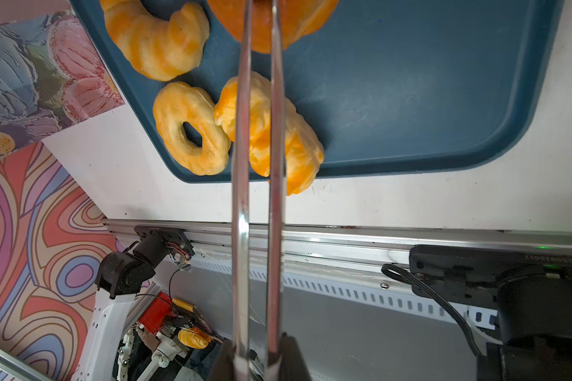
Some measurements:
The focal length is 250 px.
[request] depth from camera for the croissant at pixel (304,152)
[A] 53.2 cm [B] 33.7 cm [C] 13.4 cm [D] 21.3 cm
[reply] D
